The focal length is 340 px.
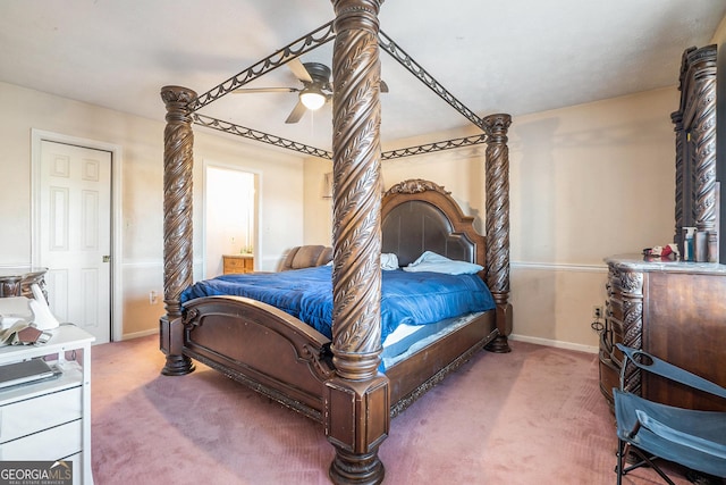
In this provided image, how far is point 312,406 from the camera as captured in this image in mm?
1910

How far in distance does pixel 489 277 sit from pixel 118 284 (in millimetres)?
4098

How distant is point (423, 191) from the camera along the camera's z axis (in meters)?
4.23

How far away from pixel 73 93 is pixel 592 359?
18.7ft

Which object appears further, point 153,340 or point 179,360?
point 153,340

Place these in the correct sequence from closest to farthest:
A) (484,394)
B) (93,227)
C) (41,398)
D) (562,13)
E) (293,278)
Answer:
(41,398), (562,13), (484,394), (293,278), (93,227)

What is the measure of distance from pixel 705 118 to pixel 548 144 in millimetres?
1903

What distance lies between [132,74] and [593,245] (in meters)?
4.63

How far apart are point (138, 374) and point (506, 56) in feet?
13.0

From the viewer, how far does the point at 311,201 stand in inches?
228

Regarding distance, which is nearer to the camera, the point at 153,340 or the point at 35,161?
the point at 35,161

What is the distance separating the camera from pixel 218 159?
15.1 ft

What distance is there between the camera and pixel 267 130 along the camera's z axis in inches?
172

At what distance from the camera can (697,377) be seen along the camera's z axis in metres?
1.54

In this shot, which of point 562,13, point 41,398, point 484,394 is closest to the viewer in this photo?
point 41,398

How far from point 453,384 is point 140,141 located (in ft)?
14.0

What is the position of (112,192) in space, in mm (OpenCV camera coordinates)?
(-2810, -561, 3775)

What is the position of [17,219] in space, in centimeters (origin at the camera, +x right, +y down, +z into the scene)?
(-324, -21, 315)

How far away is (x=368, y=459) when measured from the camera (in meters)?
1.59

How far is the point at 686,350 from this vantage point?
1.69 metres

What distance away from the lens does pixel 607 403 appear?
7.68ft

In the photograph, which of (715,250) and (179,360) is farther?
(179,360)

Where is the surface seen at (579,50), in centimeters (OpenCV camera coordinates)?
(159, -141, 248)
